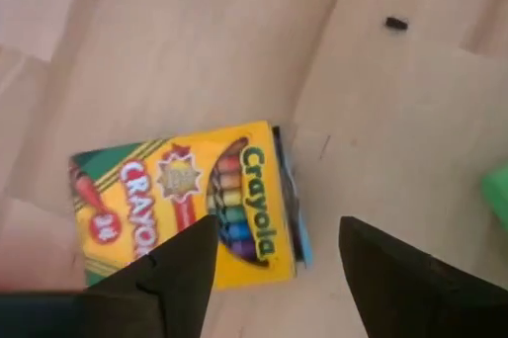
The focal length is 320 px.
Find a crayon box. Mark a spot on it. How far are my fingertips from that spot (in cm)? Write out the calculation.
Where the fingertips would meet: at (286, 227), depth: about 10.9 cm
Crayon box: at (150, 185), depth: about 14.5 cm
Forward = object depth - fingertip depth = 14.5 - 10.9 = 3.6 cm
Right of the fingertips: about -5.8 cm
Down from the fingertips: about -1.3 cm
Distance = sqrt(forward^2 + right^2 + down^2) = sqrt(3.6^2 + (-5.8)^2 + (-1.3)^2) = 6.9 cm
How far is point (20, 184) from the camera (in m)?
0.179
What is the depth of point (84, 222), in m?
0.150
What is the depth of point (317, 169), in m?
0.167
